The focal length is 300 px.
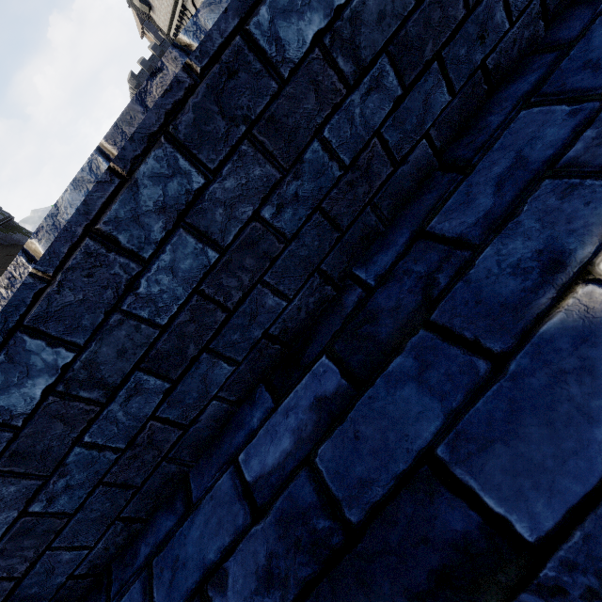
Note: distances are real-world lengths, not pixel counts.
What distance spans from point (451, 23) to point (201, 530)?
224cm

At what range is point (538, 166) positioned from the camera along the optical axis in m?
1.05

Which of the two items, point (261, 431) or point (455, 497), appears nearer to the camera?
point (455, 497)

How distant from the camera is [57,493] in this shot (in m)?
1.23

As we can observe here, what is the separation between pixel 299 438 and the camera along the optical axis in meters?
1.17

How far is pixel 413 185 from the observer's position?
54.6 inches

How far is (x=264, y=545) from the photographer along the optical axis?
1036 mm

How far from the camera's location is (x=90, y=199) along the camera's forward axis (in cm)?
89

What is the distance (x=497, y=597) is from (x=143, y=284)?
1.26 m

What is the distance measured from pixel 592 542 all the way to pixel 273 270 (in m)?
1.12

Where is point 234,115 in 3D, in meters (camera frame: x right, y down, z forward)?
(-0.21, -0.60, 0.96)

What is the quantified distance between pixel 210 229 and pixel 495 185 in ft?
3.51

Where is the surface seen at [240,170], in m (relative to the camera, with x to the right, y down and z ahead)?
(-0.21, -0.45, 1.04)

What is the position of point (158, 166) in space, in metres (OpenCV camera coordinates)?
(-0.44, -0.42, 0.93)

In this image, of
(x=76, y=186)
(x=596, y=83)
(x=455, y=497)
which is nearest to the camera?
(x=455, y=497)

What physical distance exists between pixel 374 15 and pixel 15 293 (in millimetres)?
1464

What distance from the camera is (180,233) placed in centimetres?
104

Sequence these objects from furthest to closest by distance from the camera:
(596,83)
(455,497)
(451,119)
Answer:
(451,119) → (596,83) → (455,497)

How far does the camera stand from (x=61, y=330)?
100 cm

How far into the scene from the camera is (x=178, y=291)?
3.65 feet

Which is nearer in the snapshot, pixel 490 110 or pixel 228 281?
pixel 228 281

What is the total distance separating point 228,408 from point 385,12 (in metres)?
1.69

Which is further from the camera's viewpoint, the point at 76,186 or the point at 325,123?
the point at 325,123
